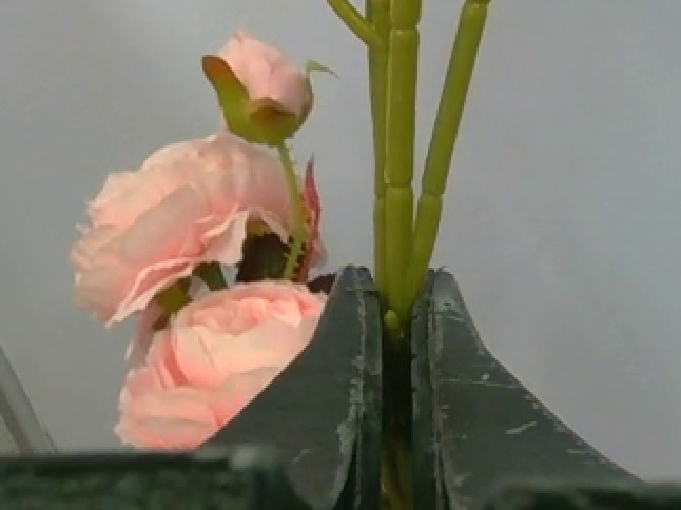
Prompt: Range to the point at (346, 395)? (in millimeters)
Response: 95 millimeters

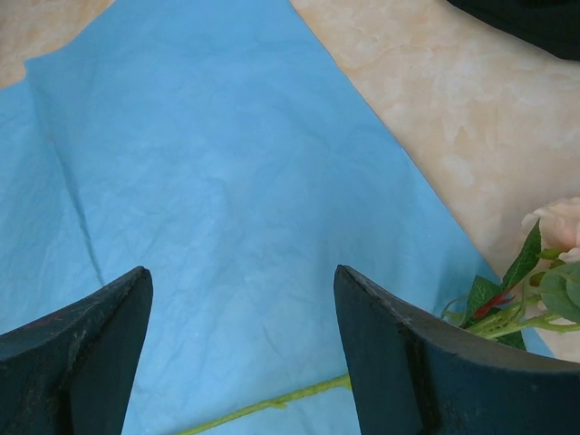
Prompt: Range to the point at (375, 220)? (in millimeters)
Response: 275 millimeters

